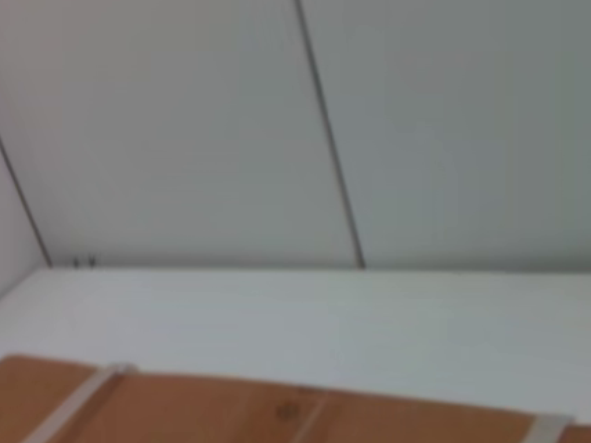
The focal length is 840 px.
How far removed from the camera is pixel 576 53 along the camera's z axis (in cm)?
55.5

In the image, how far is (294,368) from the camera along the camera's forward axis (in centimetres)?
61.2

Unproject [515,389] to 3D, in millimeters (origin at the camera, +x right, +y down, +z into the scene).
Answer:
(136, 104, 532)

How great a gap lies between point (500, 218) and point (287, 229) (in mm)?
191

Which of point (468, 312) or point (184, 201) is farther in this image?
point (184, 201)

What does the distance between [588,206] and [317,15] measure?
0.238 meters

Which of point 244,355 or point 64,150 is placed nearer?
point 244,355

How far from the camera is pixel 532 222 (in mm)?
635

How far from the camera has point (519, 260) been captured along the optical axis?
65.6 centimetres

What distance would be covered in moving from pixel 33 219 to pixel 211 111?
0.299 metres

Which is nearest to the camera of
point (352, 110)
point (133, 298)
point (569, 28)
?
point (569, 28)

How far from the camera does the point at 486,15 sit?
0.571 metres

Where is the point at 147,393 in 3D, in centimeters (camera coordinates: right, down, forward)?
(-11.1, 12.9, 62.7)

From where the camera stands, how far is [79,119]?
795mm

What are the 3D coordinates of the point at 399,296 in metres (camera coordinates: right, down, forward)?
(0.081, 0.059, 0.663)

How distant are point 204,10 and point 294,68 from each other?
0.288 ft

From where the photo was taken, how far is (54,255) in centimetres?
92.0

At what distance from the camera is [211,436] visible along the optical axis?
1.844 ft

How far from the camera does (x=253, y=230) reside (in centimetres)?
76.5

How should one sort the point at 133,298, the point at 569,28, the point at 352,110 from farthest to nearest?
the point at 133,298, the point at 352,110, the point at 569,28

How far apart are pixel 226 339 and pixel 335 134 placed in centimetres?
18.7

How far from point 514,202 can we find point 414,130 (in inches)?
3.56

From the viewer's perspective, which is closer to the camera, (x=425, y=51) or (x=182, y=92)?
(x=425, y=51)
